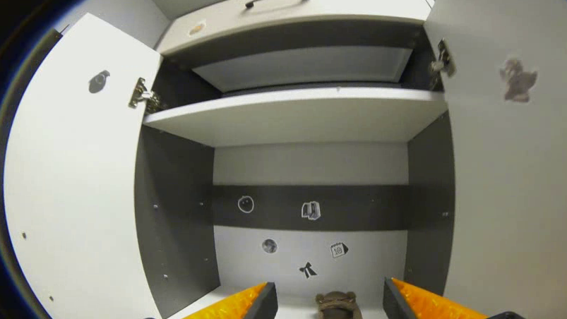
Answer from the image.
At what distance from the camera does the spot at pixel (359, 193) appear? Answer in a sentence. The distance between the camera and the spot at pixel (359, 193) comes out to 51 centimeters.
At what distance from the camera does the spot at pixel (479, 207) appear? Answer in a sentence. The distance between the camera and the spot at pixel (479, 207) comes out to 16 centimeters.
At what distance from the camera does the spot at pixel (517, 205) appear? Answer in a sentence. The distance between the camera and the spot at pixel (517, 205) comes out to 10 centimeters.
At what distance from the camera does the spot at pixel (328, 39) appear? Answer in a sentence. The distance between the camera and the spot at pixel (328, 39) comes out to 35 centimeters.
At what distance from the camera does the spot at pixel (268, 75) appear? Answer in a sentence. The distance between the camera and the spot at pixel (268, 75) comes out to 52 centimeters.
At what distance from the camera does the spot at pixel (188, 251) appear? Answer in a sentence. The distance between the camera and the spot at pixel (188, 251) comes out to 46 centimeters.
